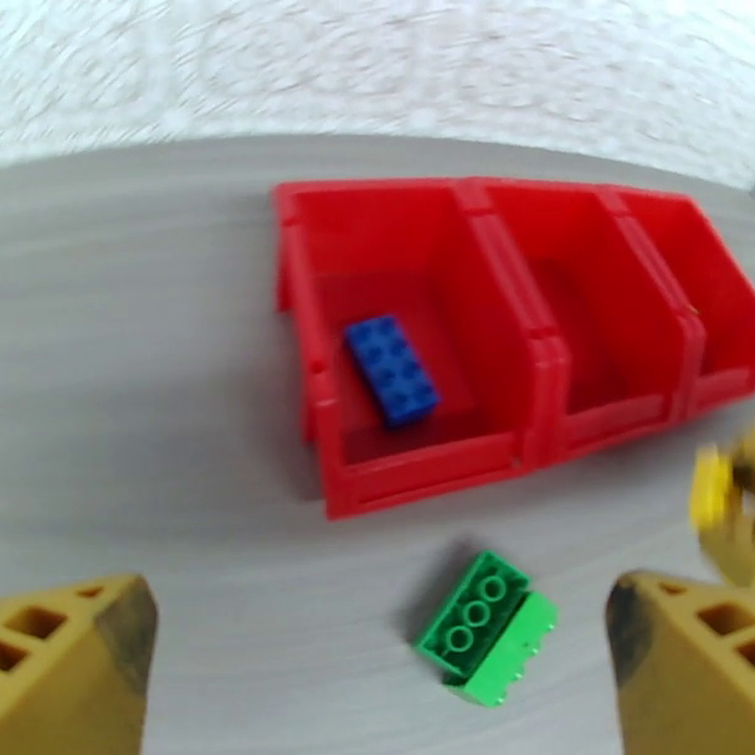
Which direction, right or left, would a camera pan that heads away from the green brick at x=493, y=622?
left

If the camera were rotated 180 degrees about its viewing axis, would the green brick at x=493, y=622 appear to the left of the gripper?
yes

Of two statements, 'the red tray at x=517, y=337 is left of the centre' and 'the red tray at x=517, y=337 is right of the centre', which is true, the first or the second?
the second

